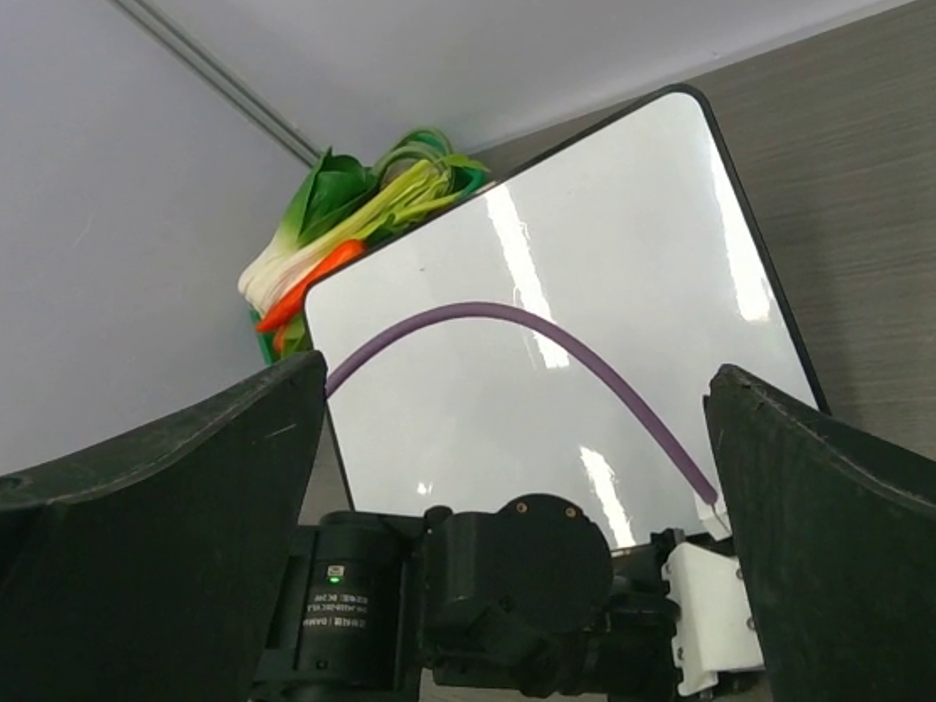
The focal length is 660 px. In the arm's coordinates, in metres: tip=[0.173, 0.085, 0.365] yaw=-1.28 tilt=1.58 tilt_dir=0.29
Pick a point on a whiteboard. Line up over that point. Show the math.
Whiteboard: at (620, 238)
Where the gripper would land: (886, 661)
Offset right in the picture ≈ -0.061 m
Offset up in the picture ≈ 0.247 m
Picture right, in the arm's axes = (cos(yaw), sin(yaw)) = (cos(-1.28), sin(-1.28)) = (0.287, -0.958)
Picture up, in the arm's axes = (-sin(yaw), cos(yaw)) = (0.958, 0.287)
Move = offset right × picture right + offset up × picture up = -0.061 × (0.287, -0.958) + 0.247 × (0.958, 0.287) = (0.219, 0.129) m
New position = tip + move = (0.173, 0.085) + (0.219, 0.129) = (0.392, 0.214) m
Distance to move = √(0.219² + 0.129²) = 0.254 m
Lined up before moving (within 0.02 m)? 0.254 ≥ 0.02, so no
